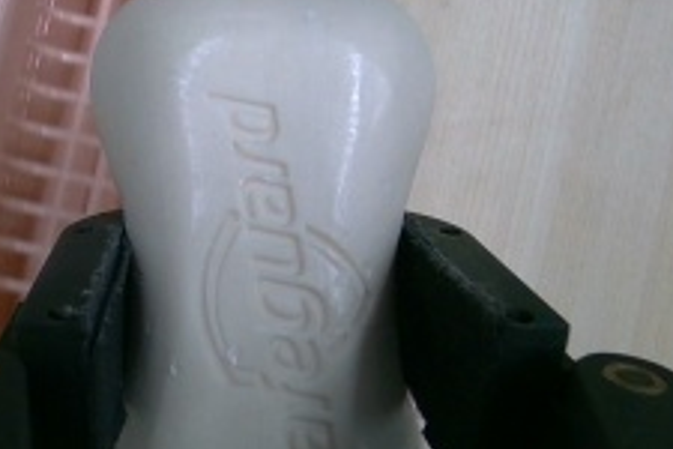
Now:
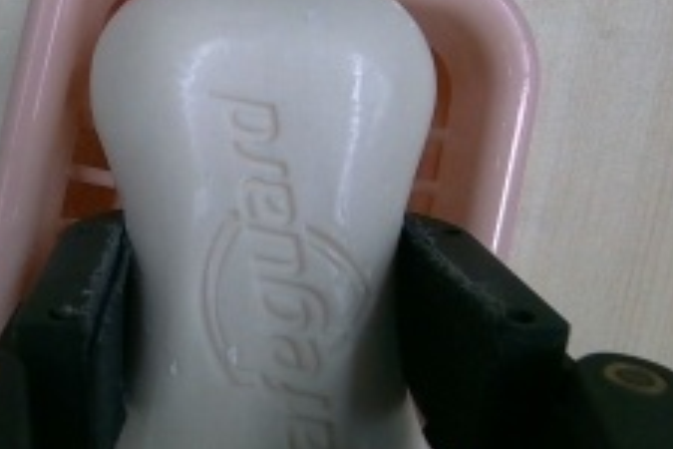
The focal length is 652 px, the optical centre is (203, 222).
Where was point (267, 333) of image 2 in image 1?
moved
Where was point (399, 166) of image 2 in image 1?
moved
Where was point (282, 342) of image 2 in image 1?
moved
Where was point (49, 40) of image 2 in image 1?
out of view
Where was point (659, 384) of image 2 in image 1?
on the gripper
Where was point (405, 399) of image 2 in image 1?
on the gripper
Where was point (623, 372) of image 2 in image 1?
on the gripper
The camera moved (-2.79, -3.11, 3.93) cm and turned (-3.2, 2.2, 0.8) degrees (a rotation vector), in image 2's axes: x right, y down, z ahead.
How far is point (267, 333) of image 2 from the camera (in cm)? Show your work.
In image 1: it moved, so can't triangulate
Estimated depth ~ 7.5 cm
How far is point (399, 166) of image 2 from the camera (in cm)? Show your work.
In image 1: it moved, so can't triangulate
Estimated depth ~ 8.0 cm
